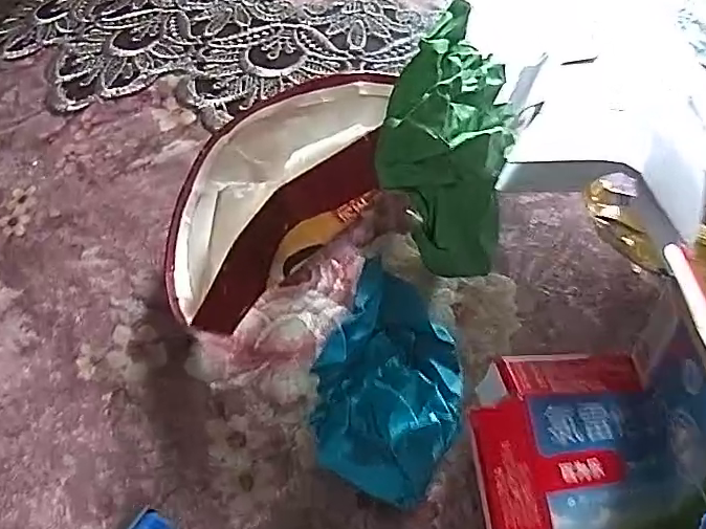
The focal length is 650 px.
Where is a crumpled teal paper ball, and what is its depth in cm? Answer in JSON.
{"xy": [389, 400], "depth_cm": 16.0}
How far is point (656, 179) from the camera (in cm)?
18.9
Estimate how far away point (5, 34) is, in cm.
27.3
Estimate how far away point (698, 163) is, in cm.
21.3
